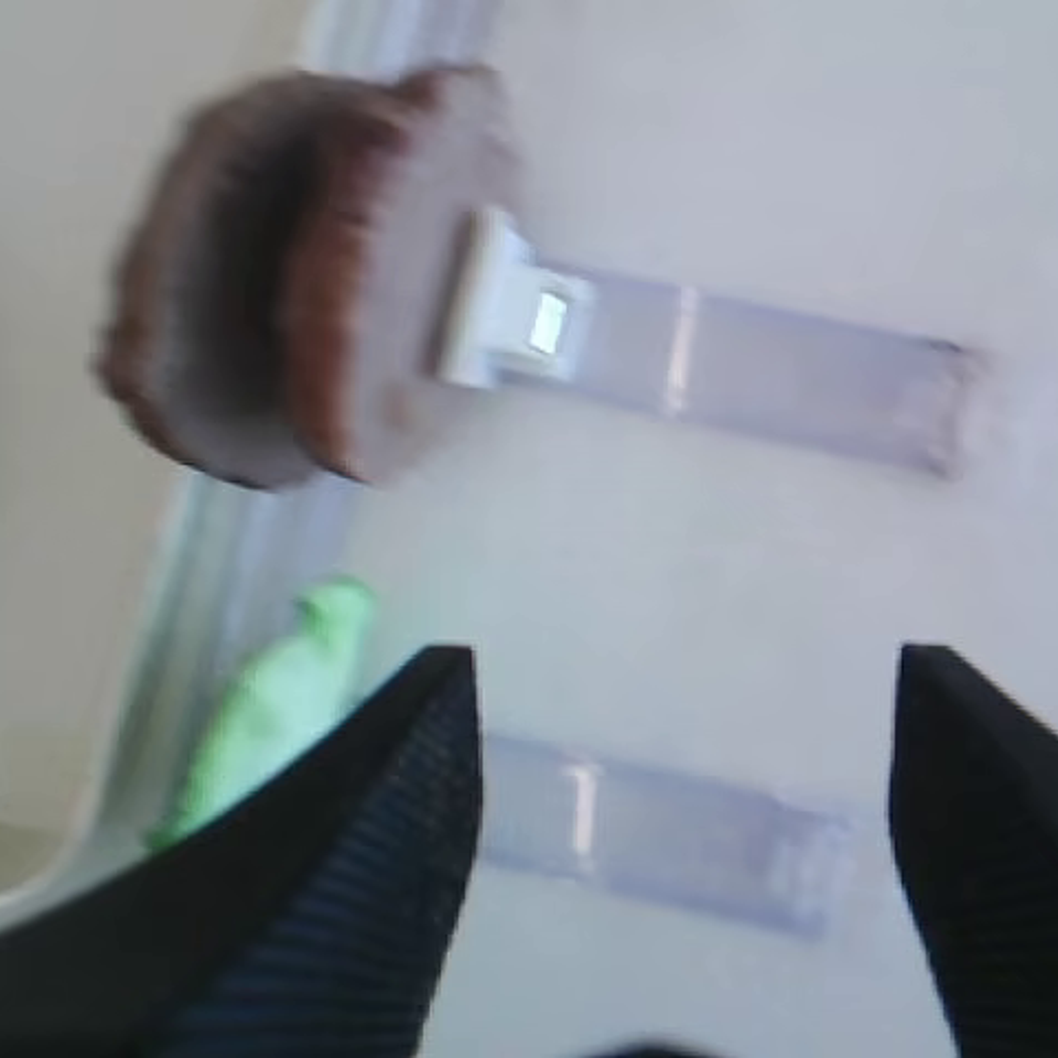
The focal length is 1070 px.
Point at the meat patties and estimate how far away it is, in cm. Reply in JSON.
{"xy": [287, 309], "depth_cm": 19.0}
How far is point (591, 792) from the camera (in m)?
0.282
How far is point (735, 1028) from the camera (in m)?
0.283
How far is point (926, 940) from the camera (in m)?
0.110
